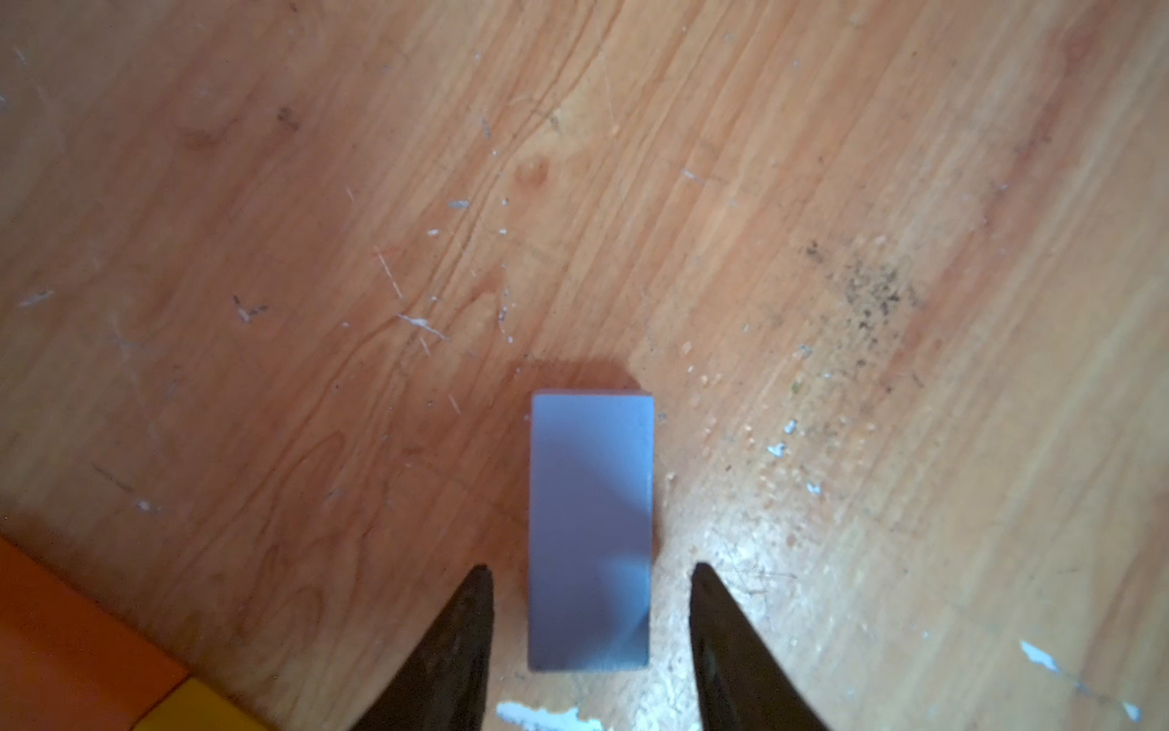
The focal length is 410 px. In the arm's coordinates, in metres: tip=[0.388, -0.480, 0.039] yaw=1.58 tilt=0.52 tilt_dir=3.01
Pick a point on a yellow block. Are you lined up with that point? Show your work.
Yellow block: pixel (192, 709)
Where the gripper would land: (592, 584)
Offset right in the picture ~ -0.091 m
Offset up in the picture ~ -0.025 m
Picture right, in the arm's axes = (cos(yaw), sin(yaw)) = (cos(1.58), sin(1.58)) = (-0.009, 1.000)
Picture up, in the arm's axes = (-sin(yaw), cos(yaw)) = (-1.000, -0.009)
Move = offset right * picture right + offset up * picture up = -0.091 * (-0.009, 1.000) + (-0.025) * (-1.000, -0.009) = (0.026, -0.091) m
Target = tip + move = (0.388, -0.480) + (0.026, -0.091) = (0.414, -0.571) m
Distance to move = sqrt(0.026**2 + (-0.091)**2) = 0.095 m
Lined up (within 0.02 m)? 0.095 >= 0.02, so no
